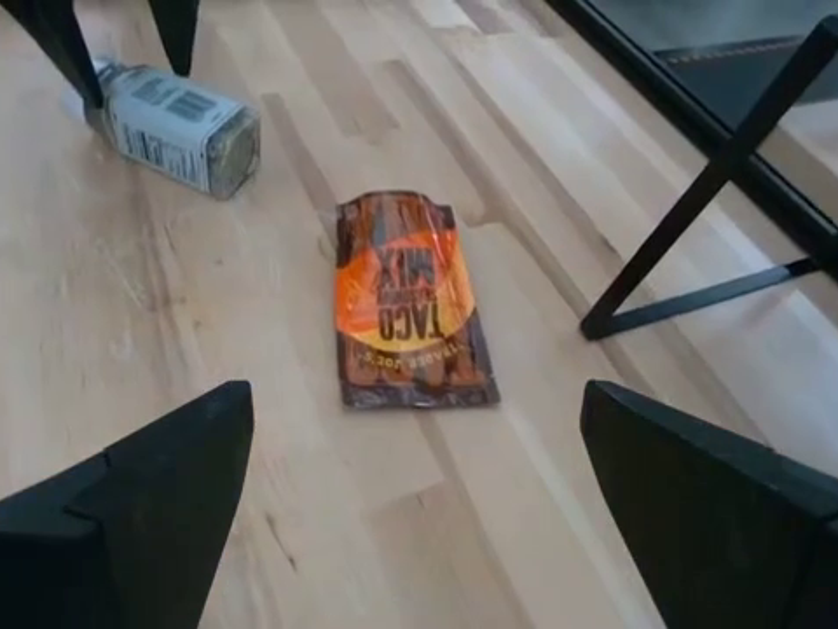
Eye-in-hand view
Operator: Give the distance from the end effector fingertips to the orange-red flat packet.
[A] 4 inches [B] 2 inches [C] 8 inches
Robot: [C] 8 inches
